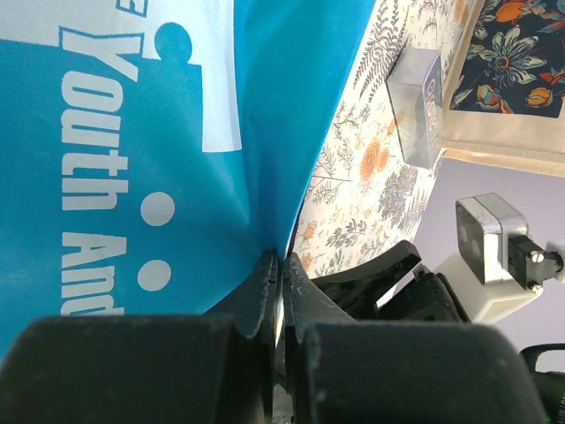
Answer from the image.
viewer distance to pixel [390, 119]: 383 millimetres
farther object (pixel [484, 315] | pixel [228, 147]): pixel [484, 315]
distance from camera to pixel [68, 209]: 111 millimetres
